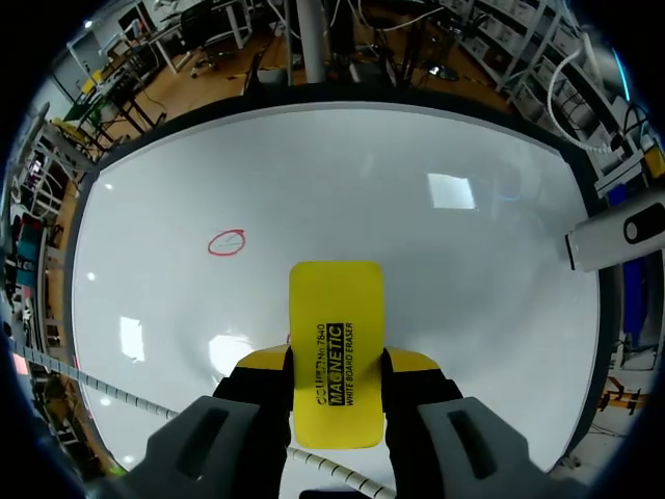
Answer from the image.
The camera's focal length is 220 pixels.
If I drew a straight line from the eraser located at (335, 301) to the red circle located at (227, 242), how long would it be, in inches? 4.6 inches
is the eraser located at (335, 301) behind the red circle located at (227, 242) depth-wise
Write 1 for yes and 0 for no. 0
what is distance between the spot at pixel (408, 127) and the spot at pixel (190, 105)
Use inches. 83.0 inches
What's the depth to the spot at pixel (262, 137), in inches? 7.5 inches
In this photo, does the spot at pixel (408, 127) lie less than 5.7 inches from the point the shot was taken from? Write 1 for yes and 0 for no. 0
Looking at this photo, what's the depth of the spot at pixel (423, 230), in inches? 6.5 inches
